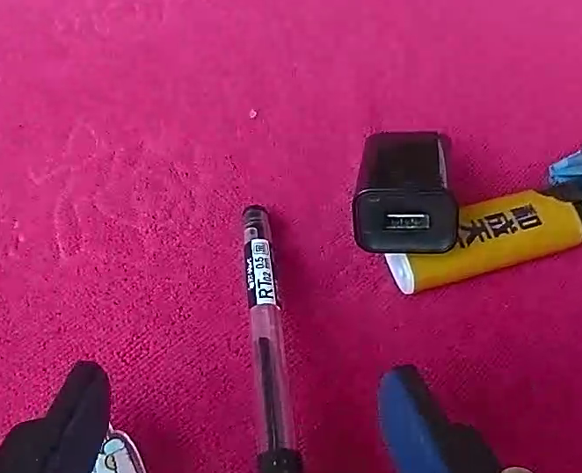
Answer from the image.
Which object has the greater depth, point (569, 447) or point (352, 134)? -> In this photo, of point (569, 447) and point (352, 134), the more distant one is point (352, 134).
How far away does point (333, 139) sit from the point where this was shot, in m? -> Seen from the camera, point (333, 139) lies at a depth of 0.194 m.
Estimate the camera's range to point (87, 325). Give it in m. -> The distance from the camera to point (87, 325) is 0.152 m.
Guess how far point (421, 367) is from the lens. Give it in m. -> Relative to the camera, point (421, 367) sits at a depth of 0.149 m.
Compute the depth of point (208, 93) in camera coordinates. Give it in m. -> Measured from the camera, point (208, 93) is 0.205 m away.
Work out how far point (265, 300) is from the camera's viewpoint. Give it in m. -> The image puts point (265, 300) at a depth of 0.141 m.
